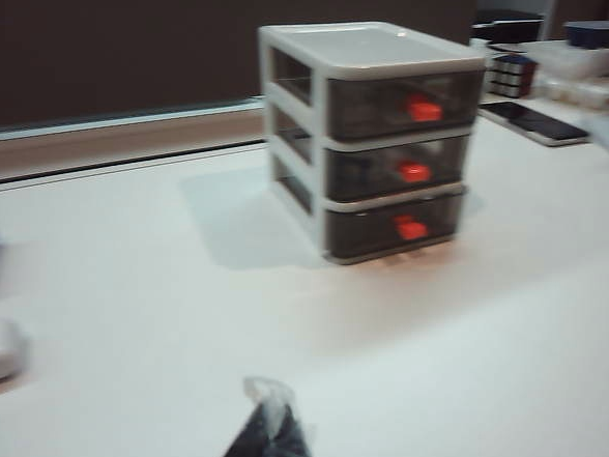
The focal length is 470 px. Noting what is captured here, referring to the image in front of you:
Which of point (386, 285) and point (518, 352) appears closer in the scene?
point (518, 352)

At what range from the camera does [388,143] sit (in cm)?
34.5

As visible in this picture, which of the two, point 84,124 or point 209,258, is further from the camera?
point 84,124

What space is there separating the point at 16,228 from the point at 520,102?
2.531 ft

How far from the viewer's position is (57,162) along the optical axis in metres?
0.559

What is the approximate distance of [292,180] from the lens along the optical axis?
17.89 inches

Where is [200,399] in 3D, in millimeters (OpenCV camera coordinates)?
(-60, 98, 273)

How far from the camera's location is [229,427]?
257mm

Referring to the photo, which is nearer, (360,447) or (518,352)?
(360,447)

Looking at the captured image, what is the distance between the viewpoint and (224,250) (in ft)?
1.328

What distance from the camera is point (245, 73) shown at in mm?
709

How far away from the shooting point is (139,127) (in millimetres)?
664

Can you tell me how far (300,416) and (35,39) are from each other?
55.8cm

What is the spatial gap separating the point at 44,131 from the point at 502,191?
573 mm

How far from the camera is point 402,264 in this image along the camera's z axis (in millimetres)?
388

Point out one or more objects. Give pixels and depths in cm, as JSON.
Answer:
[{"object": "drawer", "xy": [374, 110], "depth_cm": 32.7}, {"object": "phone", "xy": [532, 121], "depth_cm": 68.5}]

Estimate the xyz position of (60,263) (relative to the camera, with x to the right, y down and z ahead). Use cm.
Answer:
(-19.6, 2.8, 38.6)

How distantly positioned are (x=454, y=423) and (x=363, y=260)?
0.161m
